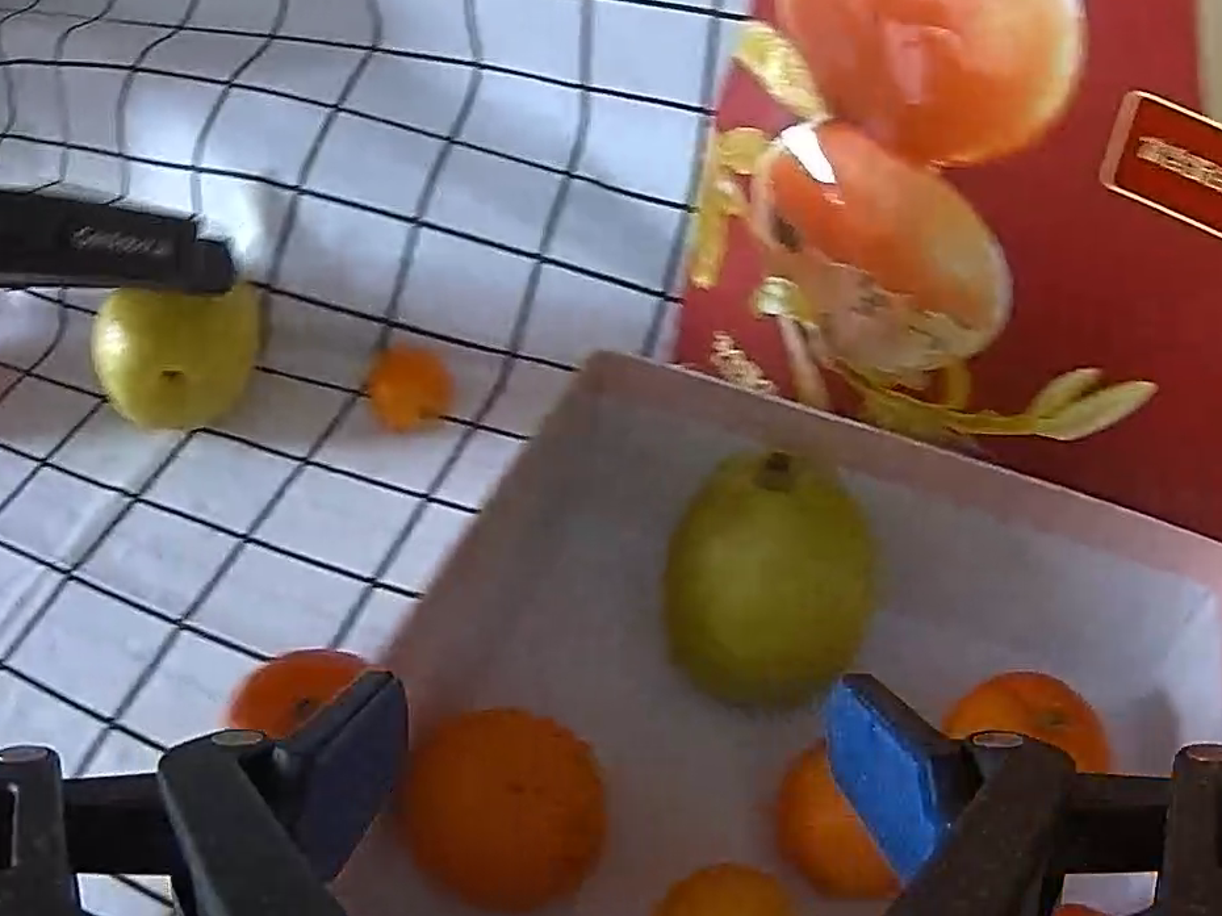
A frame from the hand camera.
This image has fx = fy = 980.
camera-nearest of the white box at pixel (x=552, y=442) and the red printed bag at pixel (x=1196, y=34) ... The red printed bag.
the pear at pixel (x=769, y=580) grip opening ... 55mm.
